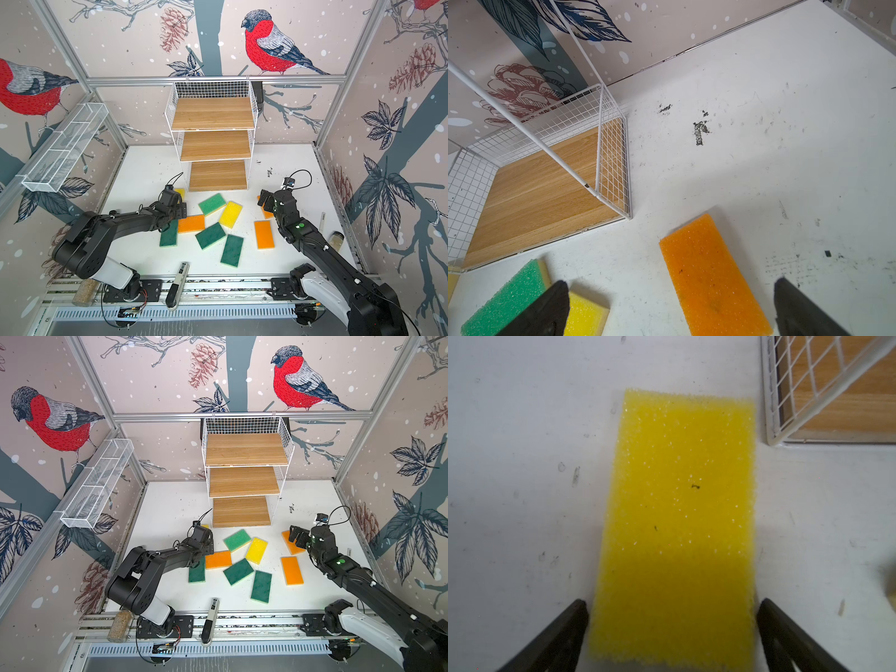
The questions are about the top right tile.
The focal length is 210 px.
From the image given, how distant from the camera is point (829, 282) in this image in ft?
0.632

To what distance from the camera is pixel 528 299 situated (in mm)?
256

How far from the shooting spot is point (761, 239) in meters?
0.228

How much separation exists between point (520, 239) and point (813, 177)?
0.421 metres

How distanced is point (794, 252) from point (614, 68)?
49.6cm

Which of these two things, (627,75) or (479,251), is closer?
(479,251)

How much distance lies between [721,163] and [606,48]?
1.228ft

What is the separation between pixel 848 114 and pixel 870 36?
156mm

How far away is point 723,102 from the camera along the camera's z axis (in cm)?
34.7

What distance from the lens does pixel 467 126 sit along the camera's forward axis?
0.561 m

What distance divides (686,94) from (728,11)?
215 millimetres

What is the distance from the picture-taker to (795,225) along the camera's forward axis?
0.736 ft

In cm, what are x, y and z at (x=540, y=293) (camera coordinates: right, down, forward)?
(-16.5, 14.7, 25.6)

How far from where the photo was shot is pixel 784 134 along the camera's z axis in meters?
0.283

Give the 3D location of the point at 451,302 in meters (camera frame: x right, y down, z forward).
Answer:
(-0.344, 0.197, 0.317)

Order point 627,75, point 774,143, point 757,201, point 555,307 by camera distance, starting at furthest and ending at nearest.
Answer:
point 627,75
point 774,143
point 757,201
point 555,307

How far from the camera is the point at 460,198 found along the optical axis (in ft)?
1.473

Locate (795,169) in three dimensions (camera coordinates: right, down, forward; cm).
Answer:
(15.2, 0.2, 25.5)

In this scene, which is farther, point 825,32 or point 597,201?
point 825,32

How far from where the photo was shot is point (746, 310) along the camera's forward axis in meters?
0.184

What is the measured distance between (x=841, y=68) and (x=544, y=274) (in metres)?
0.504

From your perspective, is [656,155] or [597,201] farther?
[656,155]

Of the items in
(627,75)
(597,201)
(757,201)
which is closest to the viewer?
(757,201)
